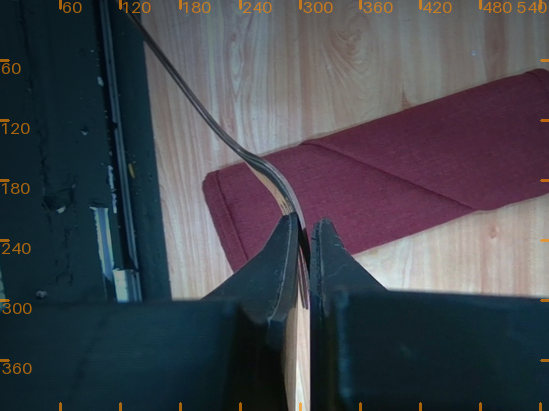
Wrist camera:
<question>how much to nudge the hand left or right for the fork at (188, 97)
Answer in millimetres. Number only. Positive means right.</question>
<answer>-90</answer>
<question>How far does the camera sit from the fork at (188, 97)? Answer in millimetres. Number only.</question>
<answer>322</answer>
